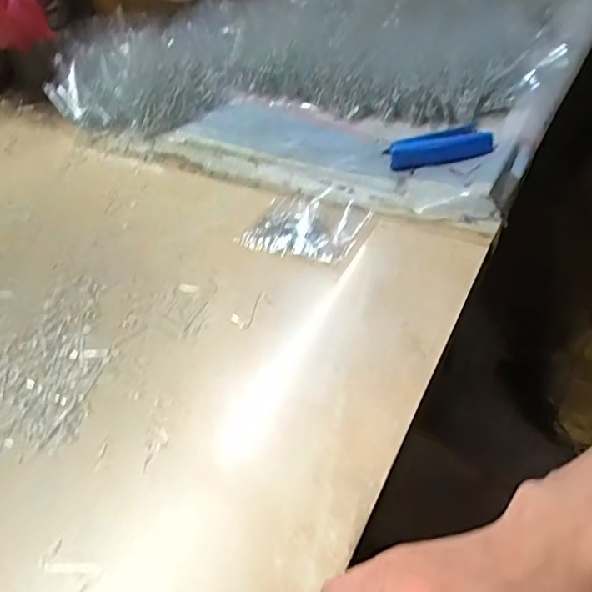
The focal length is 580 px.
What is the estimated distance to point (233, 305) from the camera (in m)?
0.44

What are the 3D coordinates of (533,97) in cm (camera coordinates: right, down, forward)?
(24.7, -20.6, 60.4)

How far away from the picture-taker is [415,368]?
39.5 centimetres

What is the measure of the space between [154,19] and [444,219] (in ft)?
1.50

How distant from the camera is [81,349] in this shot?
1.388ft

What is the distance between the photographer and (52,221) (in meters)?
0.53

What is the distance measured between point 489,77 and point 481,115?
45mm

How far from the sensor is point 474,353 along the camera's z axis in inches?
45.93

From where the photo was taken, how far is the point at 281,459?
35.1cm

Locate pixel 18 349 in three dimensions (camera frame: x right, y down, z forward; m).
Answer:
(-0.203, 0.039, 0.426)

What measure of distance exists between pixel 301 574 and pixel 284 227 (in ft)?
0.93

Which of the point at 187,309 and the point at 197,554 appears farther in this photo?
the point at 187,309

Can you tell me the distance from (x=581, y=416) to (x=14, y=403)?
3.209 feet

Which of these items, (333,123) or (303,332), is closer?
(303,332)

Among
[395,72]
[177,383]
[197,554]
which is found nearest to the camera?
[197,554]

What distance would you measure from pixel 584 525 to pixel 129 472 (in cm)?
24.5

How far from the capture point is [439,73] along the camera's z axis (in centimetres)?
61.8

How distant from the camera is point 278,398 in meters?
0.39

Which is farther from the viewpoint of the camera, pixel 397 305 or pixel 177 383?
pixel 397 305

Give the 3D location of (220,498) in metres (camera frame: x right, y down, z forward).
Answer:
(-0.043, 0.116, 0.334)

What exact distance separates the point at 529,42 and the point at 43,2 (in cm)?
58.1

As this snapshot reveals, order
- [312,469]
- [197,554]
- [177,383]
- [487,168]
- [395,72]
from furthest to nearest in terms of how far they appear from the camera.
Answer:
[395,72]
[487,168]
[177,383]
[312,469]
[197,554]

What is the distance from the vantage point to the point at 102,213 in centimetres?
53.5
